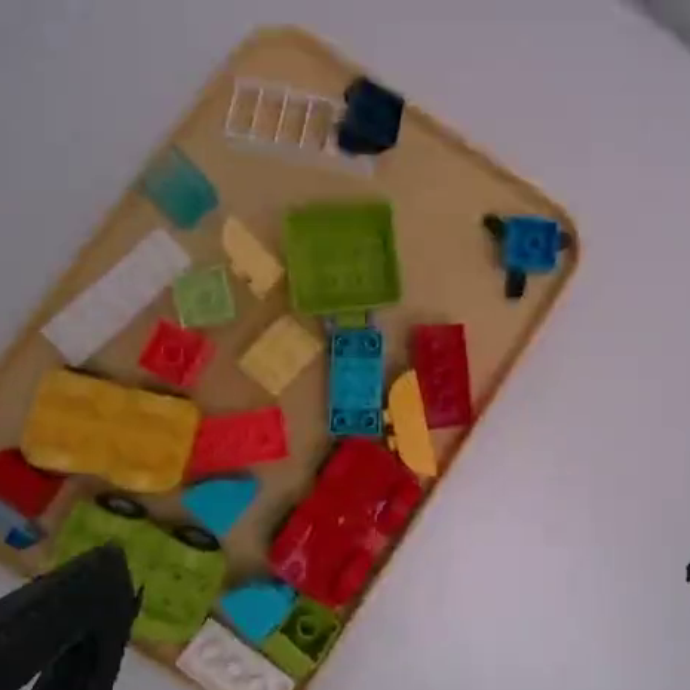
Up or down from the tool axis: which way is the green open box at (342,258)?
Down.
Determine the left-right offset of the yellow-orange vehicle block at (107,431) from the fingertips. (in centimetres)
17.9 centimetres left.
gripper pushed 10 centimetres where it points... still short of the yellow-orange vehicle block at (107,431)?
Yes.
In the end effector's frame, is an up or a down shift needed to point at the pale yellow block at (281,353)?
Down.
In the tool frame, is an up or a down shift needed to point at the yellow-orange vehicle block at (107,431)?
Down.
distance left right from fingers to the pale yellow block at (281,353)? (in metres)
0.082 metres left.
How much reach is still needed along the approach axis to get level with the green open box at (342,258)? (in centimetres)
27.1 centimetres.
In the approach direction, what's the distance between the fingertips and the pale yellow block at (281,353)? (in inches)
9.9 inches.
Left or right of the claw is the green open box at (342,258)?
Left.
